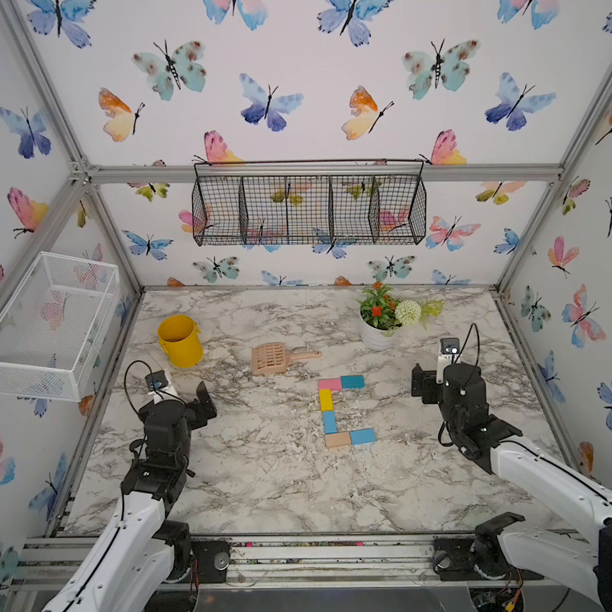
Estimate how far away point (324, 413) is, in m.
0.958
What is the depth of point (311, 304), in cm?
119.5
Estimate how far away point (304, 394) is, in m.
0.995
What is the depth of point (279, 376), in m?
1.031
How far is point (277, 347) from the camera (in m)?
1.064
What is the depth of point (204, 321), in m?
1.152
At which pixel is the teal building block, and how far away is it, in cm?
(348, 381), 101.0 cm
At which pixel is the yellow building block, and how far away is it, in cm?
(326, 401), 97.2 cm
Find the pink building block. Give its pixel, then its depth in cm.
(333, 384), 100.6 cm
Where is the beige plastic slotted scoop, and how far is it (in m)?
(268, 358), 1.050 m
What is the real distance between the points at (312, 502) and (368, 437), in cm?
19.5
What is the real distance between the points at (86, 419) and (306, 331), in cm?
63.2
